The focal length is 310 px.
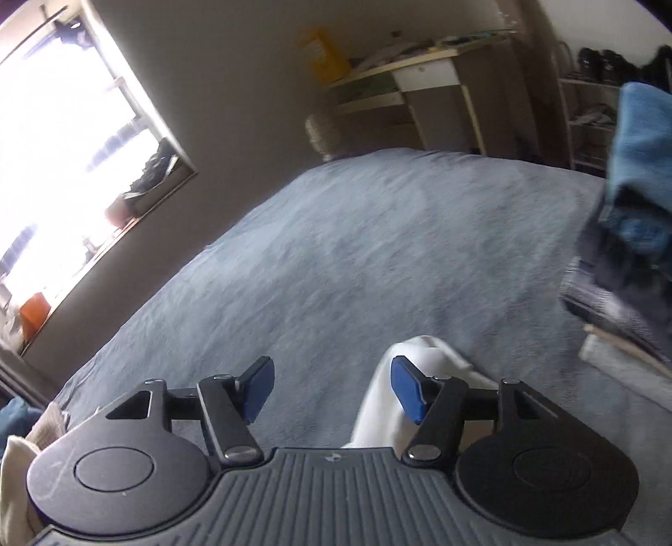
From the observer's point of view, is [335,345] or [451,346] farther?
[335,345]

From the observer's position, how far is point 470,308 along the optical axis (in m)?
0.274

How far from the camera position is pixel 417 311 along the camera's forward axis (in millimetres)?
303

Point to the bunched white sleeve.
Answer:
(424, 357)

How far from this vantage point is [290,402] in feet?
0.956

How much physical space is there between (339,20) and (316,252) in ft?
4.751

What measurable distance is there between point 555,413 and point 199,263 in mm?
752

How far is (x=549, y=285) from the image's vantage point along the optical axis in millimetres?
244

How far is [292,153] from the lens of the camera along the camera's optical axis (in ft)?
4.454

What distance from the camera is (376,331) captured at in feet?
1.016

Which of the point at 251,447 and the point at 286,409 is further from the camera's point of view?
the point at 286,409

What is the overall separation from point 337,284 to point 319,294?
0.025 m

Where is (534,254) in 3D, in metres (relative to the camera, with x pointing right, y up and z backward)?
(0.209, 0.034, -0.279)

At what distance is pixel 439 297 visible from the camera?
0.993ft

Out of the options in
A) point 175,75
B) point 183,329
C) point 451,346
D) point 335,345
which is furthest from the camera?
point 175,75

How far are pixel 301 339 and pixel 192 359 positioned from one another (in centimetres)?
19.8

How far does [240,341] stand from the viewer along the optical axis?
40.0cm

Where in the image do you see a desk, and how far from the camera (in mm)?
(424, 72), 839 mm

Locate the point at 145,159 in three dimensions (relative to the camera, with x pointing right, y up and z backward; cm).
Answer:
(-121.7, 82.9, -164.1)
